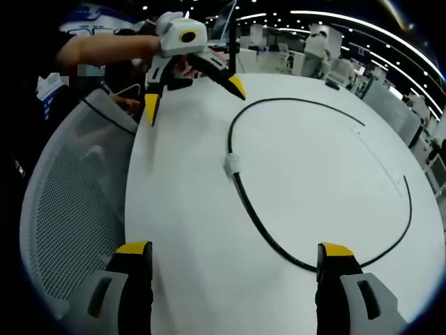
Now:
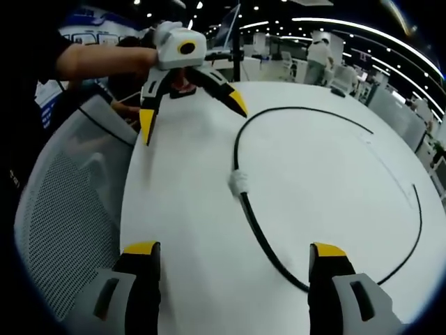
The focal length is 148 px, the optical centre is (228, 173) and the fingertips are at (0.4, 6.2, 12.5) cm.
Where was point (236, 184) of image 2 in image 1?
[229, 165]
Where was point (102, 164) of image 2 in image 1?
[101, 156]
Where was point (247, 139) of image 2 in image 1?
[241, 127]
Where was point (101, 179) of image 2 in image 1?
[101, 170]
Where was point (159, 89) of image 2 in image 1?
[162, 75]
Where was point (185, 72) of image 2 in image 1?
[187, 58]
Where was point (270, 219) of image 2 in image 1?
[264, 203]
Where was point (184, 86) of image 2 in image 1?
[186, 71]
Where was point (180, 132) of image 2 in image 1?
[179, 121]
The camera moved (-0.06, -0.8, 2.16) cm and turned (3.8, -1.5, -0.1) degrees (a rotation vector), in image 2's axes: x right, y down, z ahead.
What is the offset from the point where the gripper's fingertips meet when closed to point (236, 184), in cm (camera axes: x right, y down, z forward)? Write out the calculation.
In image 1: (229, 165)
Lens distortion: small
Without the rotation = (229, 165) rotated by (-3.8, 1.5, 0.1) degrees = (233, 175)
Disparity in y = 175 - 184 = -9 px, too small to triangulate
Depth by eye ~ 18.7 cm
Right of the camera = (x - centre x) * depth / focal length = (236 - 228) * 18.7 / 148 = 1.0 cm
Down from the camera = (y - centre y) * depth / focal length = (184 - 173) * 18.7 / 148 = 1.4 cm
From the fingertips = (right, down, depth) - fingertips = (1.0, 1.4, 18.7) - (0.4, 6.2, 12.5) = (0.6, -4.8, 6.2) cm
Is that point where the fingertips would close? no
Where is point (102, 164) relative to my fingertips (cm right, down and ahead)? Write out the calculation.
In image 1: (101, 156)
Lens distortion: too large to triangulate
Depth by eye ~ 19.3 cm
Right of the camera ~ -22.6 cm
Down from the camera ~ -1.6 cm
From the fingertips = (right, down, depth) - fingertips = (-22.6, -1.6, 19.3) - (0.4, 6.2, 12.5) = (-23.0, -7.8, 6.8) cm
Is that point where the fingertips would close? no
